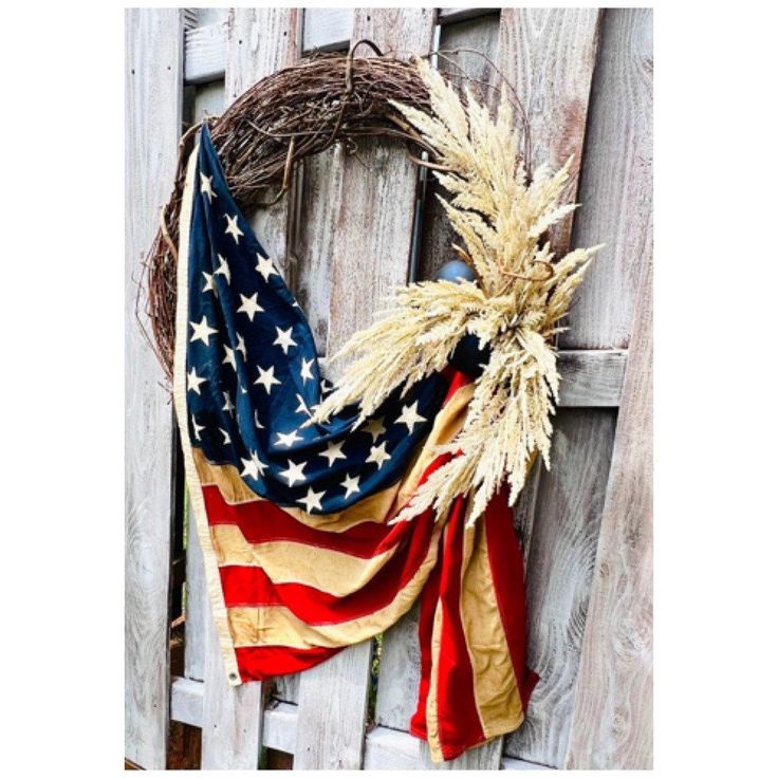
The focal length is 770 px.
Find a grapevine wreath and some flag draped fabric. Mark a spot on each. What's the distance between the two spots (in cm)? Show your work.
Grapevine wreath: pixel (422, 308), depth ≈ 107.6 cm
Flag draped fabric: pixel (328, 495), depth ≈ 123.7 cm
Gap in the image plane ≈ 31.8 cm
Depth gap = 123.7 − 107.6 = 16.1 cm
Distance = √(gap in the image plane² + depth gap²) = √(31.8² + 16.1²) = 35.6 cm
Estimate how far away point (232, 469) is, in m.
1.31
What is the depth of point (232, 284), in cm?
127.6
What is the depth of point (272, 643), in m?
1.34
